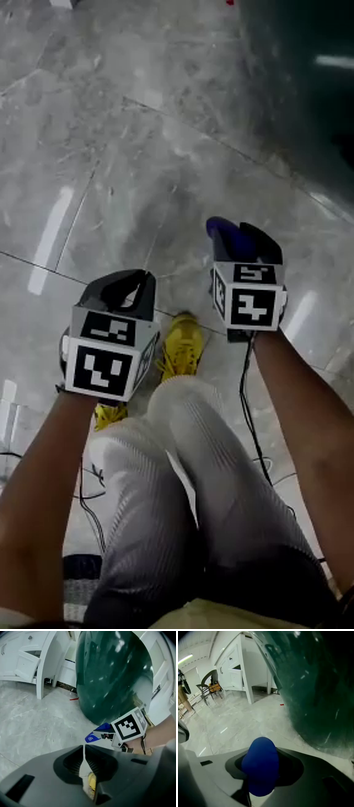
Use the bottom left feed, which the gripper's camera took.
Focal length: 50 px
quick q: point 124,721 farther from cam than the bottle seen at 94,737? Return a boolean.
false

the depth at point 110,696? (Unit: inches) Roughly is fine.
Estimated at 11 inches.

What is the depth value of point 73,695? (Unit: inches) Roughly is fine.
I'd say 30 inches.

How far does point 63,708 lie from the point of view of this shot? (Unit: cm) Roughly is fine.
Somewhere near 47 centimetres.

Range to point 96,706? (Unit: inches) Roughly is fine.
Its depth is about 14 inches.

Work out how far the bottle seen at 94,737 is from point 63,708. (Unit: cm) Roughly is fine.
It's about 40 centimetres.

